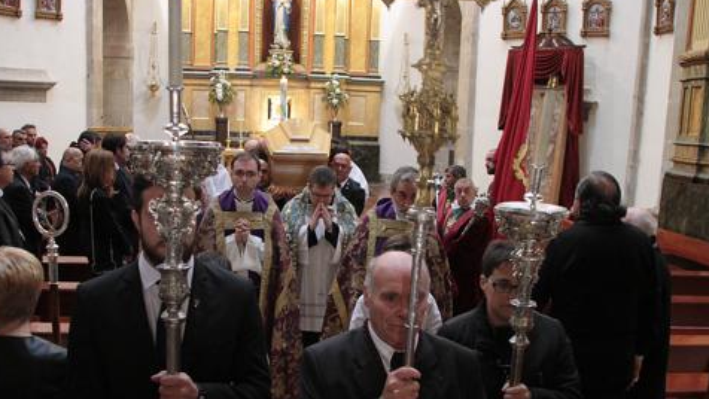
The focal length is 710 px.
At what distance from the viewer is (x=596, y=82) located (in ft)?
35.4

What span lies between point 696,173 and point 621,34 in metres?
3.49

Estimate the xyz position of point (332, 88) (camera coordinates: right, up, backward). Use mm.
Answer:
(-566, 2900, -18757)

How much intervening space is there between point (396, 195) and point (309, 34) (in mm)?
16044

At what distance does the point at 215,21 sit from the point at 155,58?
296 centimetres

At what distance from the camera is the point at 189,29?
19053 mm

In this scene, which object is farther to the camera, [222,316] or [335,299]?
[335,299]

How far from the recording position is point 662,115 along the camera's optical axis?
9.48 meters

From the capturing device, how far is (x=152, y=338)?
1.98 meters

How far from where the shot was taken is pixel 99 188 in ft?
16.3

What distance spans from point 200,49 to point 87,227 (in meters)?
15.0

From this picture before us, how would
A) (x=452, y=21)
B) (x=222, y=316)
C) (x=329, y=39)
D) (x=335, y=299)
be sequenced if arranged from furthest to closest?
1. (x=329, y=39)
2. (x=452, y=21)
3. (x=335, y=299)
4. (x=222, y=316)

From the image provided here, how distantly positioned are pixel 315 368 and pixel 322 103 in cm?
1758

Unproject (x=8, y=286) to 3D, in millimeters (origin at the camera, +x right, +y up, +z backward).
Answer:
(-1087, -274, -2224)

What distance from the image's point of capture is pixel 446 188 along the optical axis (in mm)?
6387

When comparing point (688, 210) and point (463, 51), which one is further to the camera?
point (463, 51)

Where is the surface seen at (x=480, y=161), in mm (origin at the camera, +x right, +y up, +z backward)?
(2276, 685, -12950)

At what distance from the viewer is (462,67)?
13.2 m

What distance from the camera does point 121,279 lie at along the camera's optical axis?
2016mm

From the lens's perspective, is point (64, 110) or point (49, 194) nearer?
point (49, 194)

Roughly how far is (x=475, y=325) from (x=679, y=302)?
325 centimetres

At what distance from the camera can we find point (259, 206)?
466 cm

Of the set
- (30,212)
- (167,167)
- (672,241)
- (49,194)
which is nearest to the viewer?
(167,167)
